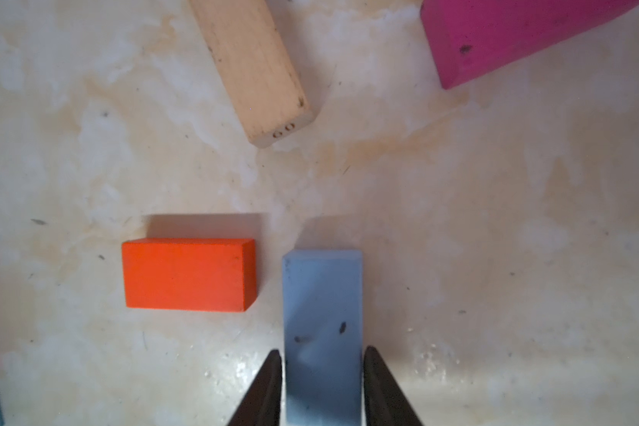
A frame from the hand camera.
Give the true size of the short orange brick near x=188, y=274 along its longest axis. In cm, please.

5.2 cm.

How much is the distance from the matte grey-blue brick near x=322, y=297 to the slender tan wooden bar near x=254, y=67, in cm?

7.8 cm.

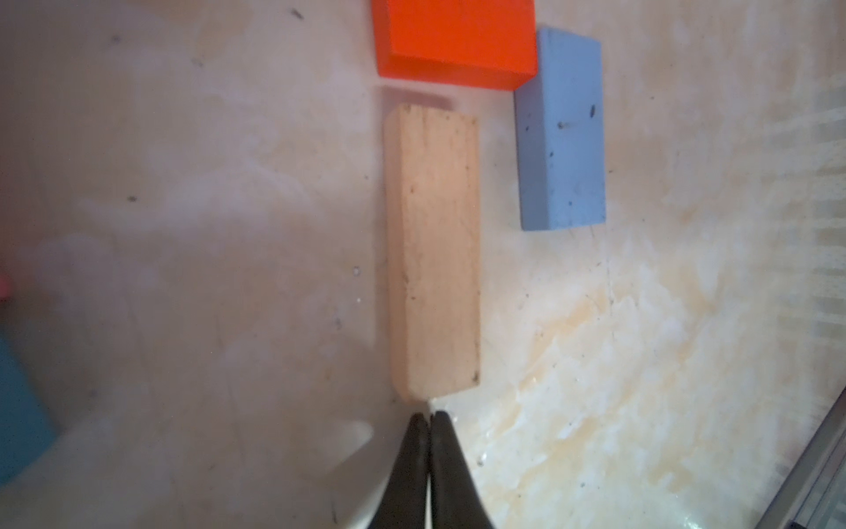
How much is the distance from the light blue block near x=560, y=132 to the tan block near x=432, y=251, in cm?

5.9 cm.

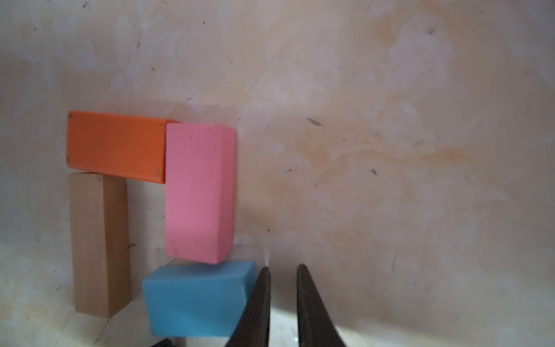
How much is the distance from the tan wood block near x=97, y=243 to the light pink block near x=198, y=192, in cm?

7.0 cm.

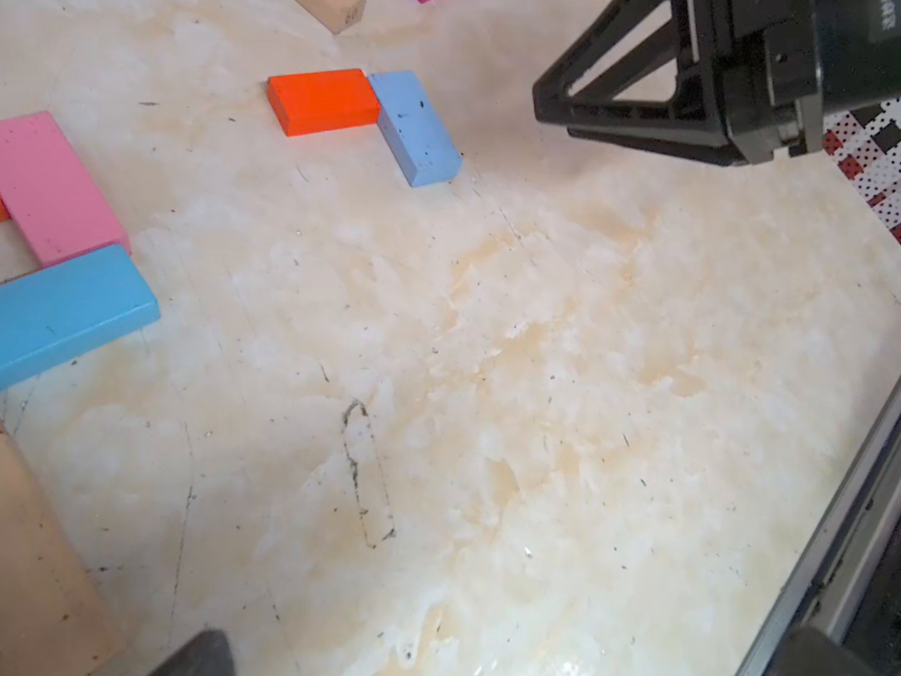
How much is the distance from the pink block near x=44, y=188 to the blue block near x=44, y=321, in cm?

5.2 cm.

